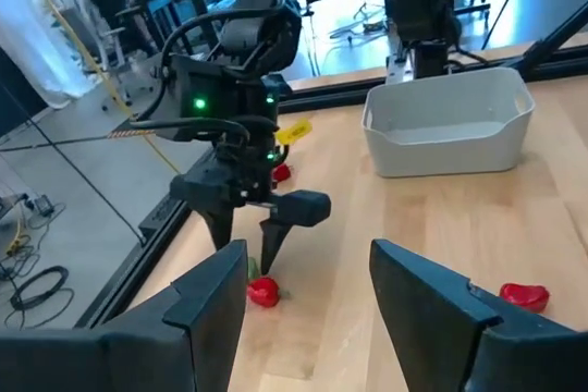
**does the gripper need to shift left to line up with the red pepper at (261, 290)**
Yep.

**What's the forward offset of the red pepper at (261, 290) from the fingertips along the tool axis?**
That'd be 22.3 centimeters.

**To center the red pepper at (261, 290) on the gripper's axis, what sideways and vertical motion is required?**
Shift 3.1 centimeters left and 16.2 centimeters down.

